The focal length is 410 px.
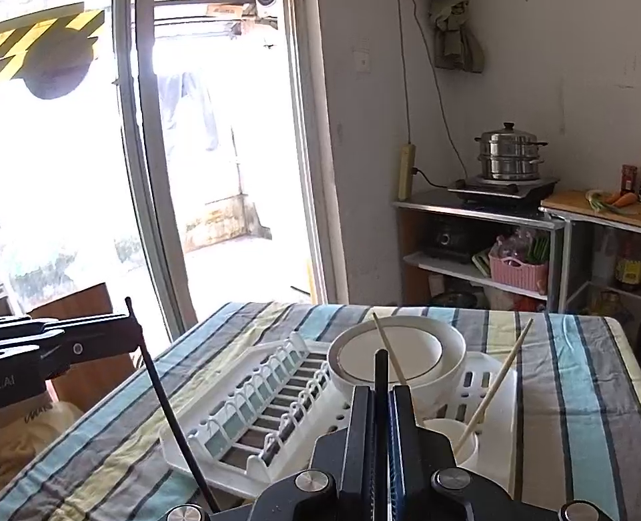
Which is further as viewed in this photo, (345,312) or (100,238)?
(100,238)

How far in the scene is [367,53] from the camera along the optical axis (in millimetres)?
1470

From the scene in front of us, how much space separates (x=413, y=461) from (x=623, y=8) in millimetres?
1824

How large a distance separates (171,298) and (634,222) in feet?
4.935

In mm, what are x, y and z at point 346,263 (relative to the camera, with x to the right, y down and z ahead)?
(103, 13, 1641)

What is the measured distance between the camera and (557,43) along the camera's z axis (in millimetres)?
1338

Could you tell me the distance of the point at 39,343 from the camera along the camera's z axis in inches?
5.48

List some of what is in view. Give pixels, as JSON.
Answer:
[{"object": "glass sliding door", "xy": [111, 148]}]

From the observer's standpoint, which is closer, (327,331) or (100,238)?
(327,331)

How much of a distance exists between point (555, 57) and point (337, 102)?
37.21 inches

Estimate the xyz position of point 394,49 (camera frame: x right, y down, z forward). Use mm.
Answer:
(278, -878, 1525)

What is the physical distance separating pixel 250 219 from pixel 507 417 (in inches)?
136.70

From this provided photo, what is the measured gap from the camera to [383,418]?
0.108m

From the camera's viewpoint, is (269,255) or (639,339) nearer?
(639,339)

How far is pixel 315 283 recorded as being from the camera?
5.767 feet

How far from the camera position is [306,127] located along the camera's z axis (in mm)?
1517

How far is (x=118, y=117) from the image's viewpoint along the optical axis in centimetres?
116.8

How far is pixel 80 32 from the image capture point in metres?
1.011
